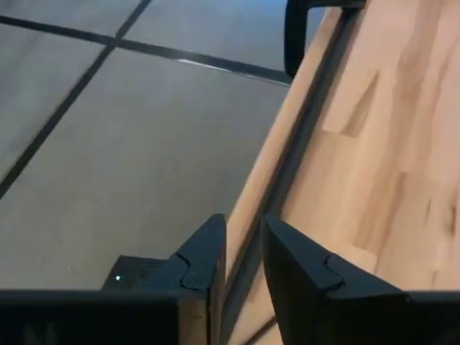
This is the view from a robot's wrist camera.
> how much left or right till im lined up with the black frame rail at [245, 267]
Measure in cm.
right by 1.6 cm
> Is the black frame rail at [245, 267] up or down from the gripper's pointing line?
down
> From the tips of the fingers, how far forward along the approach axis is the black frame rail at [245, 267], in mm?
roughly 146 mm
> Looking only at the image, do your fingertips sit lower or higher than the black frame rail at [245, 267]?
higher
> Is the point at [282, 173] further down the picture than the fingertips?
no
